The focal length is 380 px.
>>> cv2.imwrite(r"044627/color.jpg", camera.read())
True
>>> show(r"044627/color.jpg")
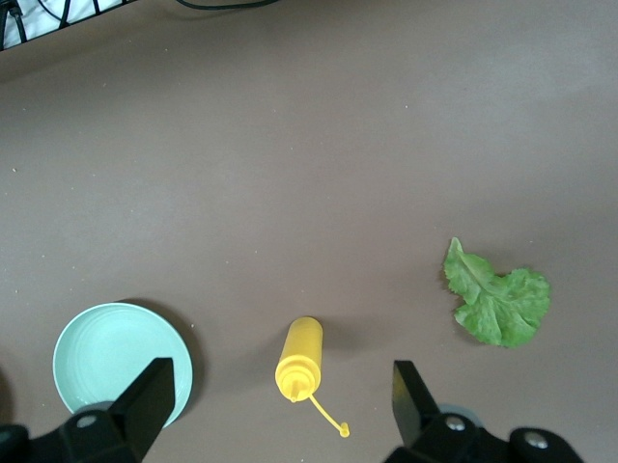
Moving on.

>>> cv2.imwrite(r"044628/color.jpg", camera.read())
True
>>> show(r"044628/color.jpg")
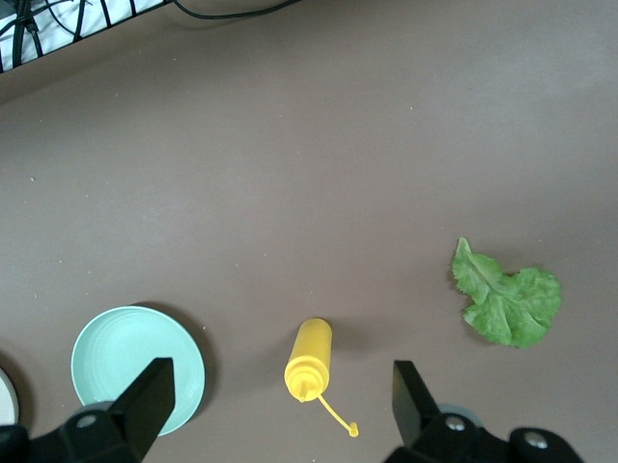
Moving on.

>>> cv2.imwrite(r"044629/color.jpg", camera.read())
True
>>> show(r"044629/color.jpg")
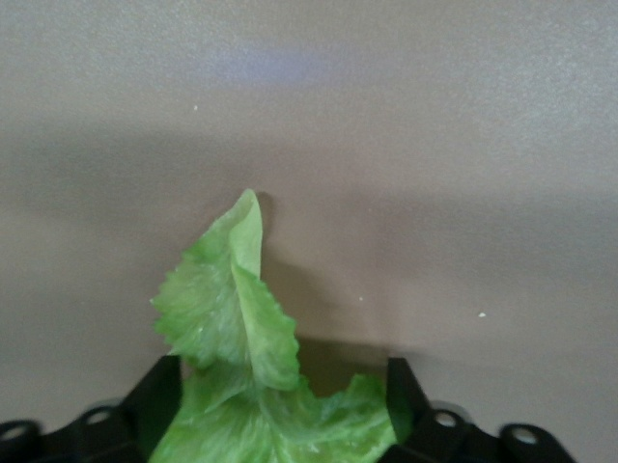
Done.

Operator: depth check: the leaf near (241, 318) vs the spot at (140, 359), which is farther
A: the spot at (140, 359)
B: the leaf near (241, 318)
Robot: A
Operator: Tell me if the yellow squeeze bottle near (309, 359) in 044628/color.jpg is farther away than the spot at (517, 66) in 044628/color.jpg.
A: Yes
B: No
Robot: B
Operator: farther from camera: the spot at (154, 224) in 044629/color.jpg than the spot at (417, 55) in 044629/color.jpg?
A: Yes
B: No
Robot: A
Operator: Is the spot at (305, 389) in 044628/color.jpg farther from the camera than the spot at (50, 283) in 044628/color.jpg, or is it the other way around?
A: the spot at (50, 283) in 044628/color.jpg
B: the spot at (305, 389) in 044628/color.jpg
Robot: A
